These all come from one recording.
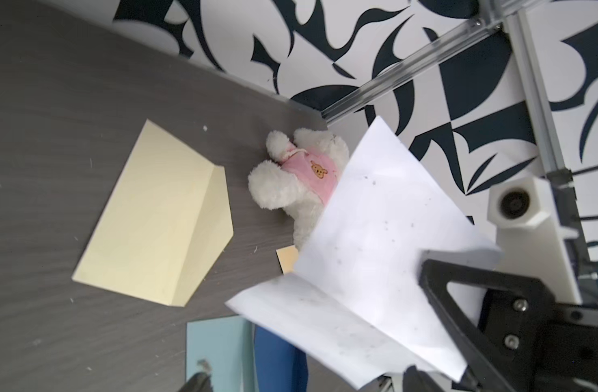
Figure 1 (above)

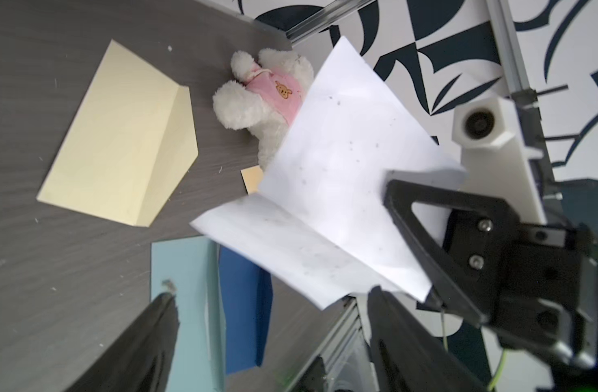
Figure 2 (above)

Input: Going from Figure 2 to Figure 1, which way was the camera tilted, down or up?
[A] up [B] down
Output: [A]
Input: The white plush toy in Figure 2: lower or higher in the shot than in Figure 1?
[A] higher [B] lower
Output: [A]
